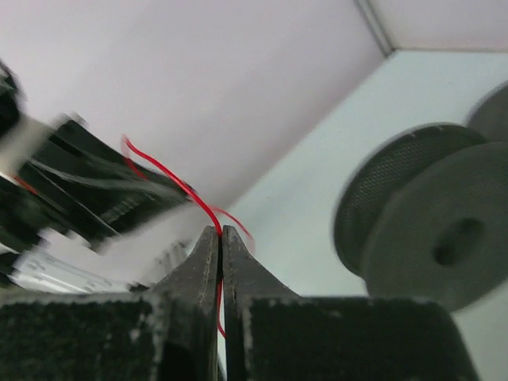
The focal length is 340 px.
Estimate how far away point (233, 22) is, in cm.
74.1
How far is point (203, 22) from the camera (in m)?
0.726
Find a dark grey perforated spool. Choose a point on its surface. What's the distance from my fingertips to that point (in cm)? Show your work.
Where the fingertips would meet: at (221, 231), depth ≈ 14.9 cm
Dark grey perforated spool: at (426, 144), depth ≈ 34.0 cm
Ahead = object depth - fingertip depth = 34.0 - 14.9 = 19.1 cm
Right of the fingertips ≈ 20.5 cm
Down from the fingertips ≈ -6.4 cm
Total distance = sqrt(ahead^2 + right^2 + down^2) = sqrt(19.1^2 + 20.5^2 + (-6.4)^2) = 28.7 cm
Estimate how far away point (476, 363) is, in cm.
33.8
